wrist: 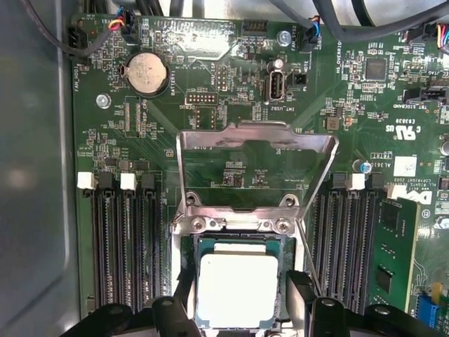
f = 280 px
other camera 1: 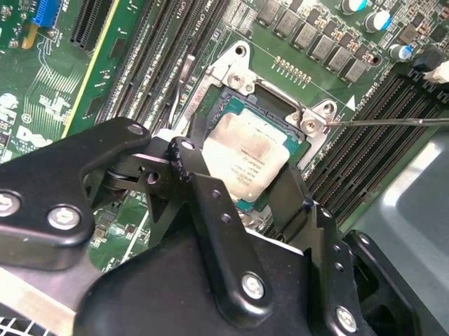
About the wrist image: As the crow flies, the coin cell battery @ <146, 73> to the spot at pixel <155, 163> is 5 cm.
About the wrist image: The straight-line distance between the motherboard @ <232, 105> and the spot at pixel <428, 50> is 11 cm.
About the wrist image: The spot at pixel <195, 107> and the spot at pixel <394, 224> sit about 12 cm from each other.
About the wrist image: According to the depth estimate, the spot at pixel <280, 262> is 16 cm from the camera.
